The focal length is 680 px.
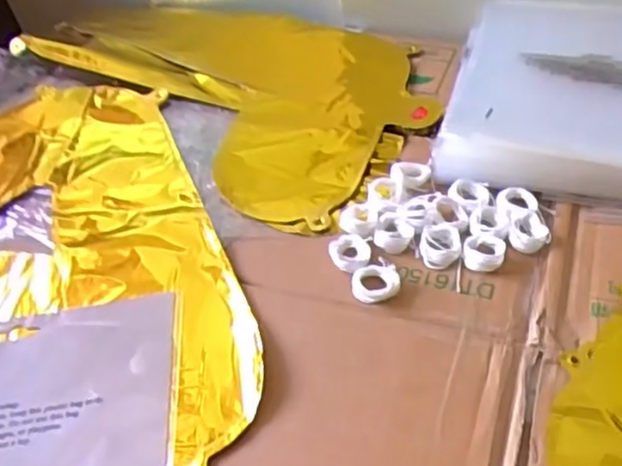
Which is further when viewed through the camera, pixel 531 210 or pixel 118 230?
pixel 118 230

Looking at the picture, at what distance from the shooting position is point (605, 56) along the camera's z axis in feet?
1.758

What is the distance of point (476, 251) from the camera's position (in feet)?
1.421

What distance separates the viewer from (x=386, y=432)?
1.171 feet

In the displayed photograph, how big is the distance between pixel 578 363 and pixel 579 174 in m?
0.143

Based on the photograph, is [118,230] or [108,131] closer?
[118,230]

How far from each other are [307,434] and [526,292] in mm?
163

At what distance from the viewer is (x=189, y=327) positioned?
0.424 meters

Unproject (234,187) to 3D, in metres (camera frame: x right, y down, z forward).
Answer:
(-0.056, -0.033, 0.516)

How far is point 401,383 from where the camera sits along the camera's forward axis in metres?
0.376

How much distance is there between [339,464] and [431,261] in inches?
5.90

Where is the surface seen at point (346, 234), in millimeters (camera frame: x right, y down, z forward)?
(24, 1, 459)

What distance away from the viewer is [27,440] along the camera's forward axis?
0.398m

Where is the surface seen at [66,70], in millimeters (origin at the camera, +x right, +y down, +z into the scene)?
(-231, -154, 682)

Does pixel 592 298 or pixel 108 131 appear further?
pixel 108 131

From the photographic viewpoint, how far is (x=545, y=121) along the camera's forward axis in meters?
0.474

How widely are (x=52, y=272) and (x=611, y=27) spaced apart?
47.8 centimetres

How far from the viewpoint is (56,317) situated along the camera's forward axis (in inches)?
18.02

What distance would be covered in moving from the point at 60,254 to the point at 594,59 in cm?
43.6

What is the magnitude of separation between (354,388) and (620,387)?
0.147 metres

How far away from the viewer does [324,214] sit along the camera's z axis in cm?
48.8

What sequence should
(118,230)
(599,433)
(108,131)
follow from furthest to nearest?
(108,131), (118,230), (599,433)

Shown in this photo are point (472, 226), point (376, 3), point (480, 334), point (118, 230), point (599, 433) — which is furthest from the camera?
point (376, 3)
